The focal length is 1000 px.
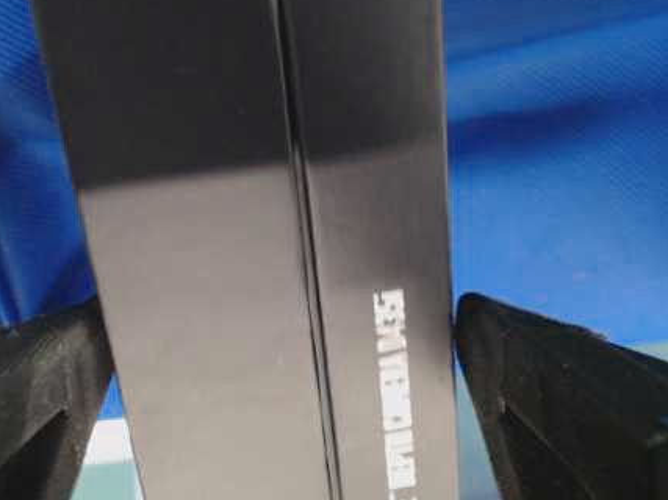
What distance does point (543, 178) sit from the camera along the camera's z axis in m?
0.24

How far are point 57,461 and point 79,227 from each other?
4.13 inches

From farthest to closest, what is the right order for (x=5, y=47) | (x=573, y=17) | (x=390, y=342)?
(x=573, y=17) → (x=5, y=47) → (x=390, y=342)

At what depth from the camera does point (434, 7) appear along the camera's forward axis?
0.466 ft

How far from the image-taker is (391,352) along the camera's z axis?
0.17m

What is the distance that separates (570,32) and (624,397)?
0.14 m

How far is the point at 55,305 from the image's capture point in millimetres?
237

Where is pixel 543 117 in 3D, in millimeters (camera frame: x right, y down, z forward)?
(49, -31, 238)

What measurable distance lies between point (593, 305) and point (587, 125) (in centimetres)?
5.0

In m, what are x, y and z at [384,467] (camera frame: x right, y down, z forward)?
(0.009, 0.038, 0.173)

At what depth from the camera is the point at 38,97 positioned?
210 millimetres

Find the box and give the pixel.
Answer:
(243, 227)

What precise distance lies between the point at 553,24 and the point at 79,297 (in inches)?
4.99

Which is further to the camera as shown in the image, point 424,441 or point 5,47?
point 5,47

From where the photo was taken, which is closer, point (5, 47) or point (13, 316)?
point (5, 47)

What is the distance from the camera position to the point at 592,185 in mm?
248

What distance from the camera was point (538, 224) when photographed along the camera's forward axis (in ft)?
0.82

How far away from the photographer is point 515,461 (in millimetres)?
138
